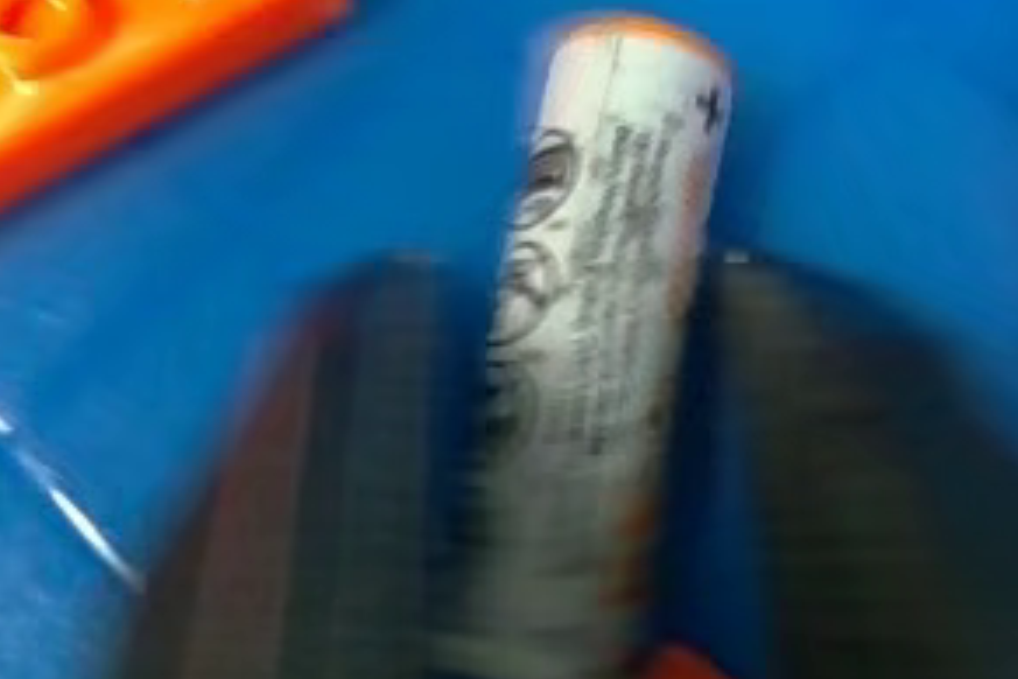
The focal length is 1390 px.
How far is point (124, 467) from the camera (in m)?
0.11
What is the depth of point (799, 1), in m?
0.11
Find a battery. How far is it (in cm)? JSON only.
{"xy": [596, 313], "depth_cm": 9.7}
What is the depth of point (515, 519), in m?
0.09
